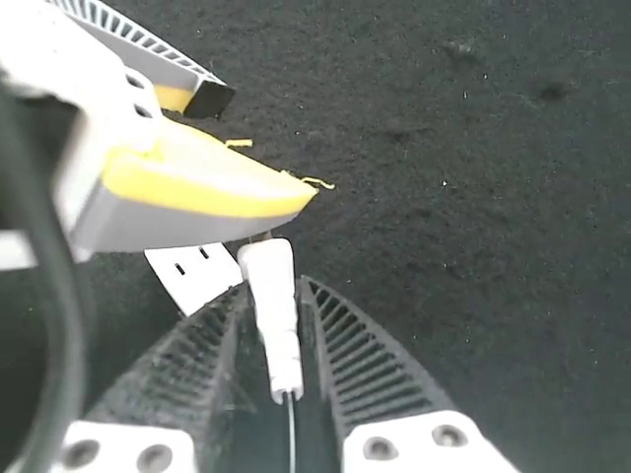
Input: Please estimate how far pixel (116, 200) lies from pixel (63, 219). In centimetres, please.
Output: That's roughly 0.9 centimetres.
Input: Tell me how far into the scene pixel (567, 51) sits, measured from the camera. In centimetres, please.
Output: Depth: 29.1 centimetres.
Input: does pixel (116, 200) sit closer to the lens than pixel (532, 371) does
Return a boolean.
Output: True
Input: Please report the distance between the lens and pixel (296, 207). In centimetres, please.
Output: 11.5 centimetres from the camera.
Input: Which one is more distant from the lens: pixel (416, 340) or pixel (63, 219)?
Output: Pixel (416, 340) is more distant.
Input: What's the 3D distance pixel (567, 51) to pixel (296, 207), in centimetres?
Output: Somewhere around 26.8 centimetres.
